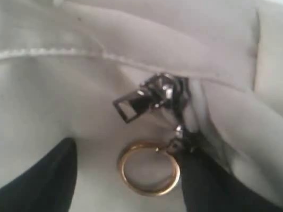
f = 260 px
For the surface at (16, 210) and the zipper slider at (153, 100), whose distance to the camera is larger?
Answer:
zipper slider at (153, 100)
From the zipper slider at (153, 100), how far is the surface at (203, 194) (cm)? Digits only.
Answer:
3.7
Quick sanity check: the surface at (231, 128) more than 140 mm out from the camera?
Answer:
No.
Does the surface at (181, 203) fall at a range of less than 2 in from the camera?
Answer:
No.
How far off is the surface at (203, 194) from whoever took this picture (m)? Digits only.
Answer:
0.094
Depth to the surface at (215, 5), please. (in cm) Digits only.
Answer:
10.8
